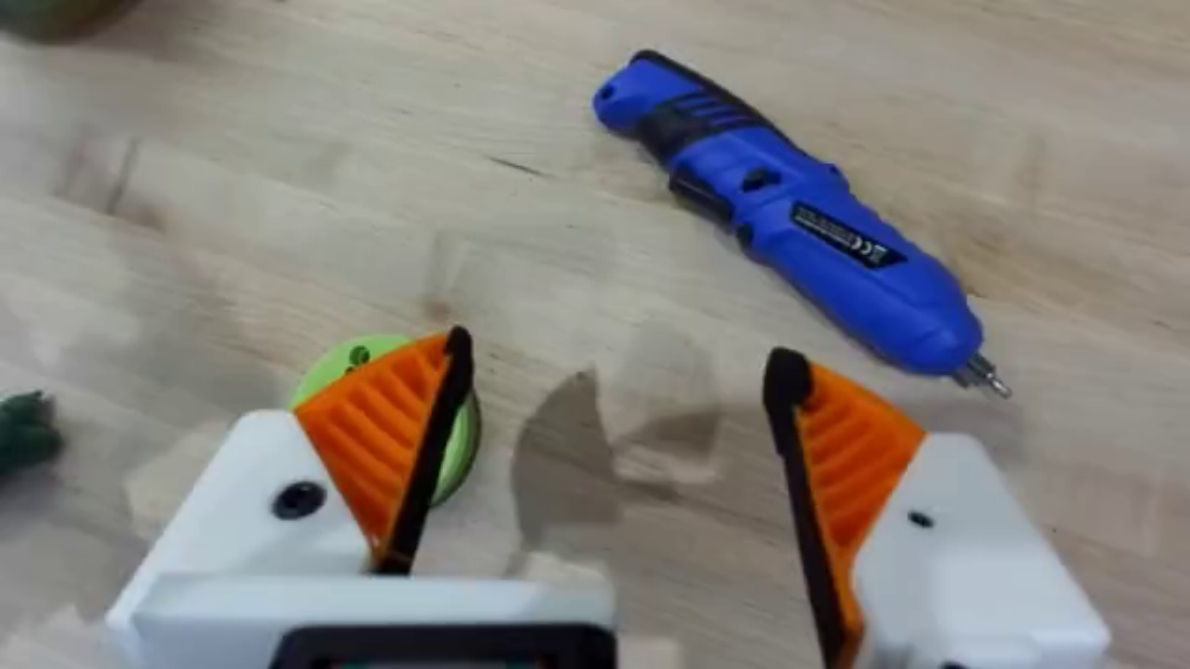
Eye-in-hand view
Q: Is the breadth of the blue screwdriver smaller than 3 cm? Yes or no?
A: no
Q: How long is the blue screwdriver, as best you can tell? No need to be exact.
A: 22 cm
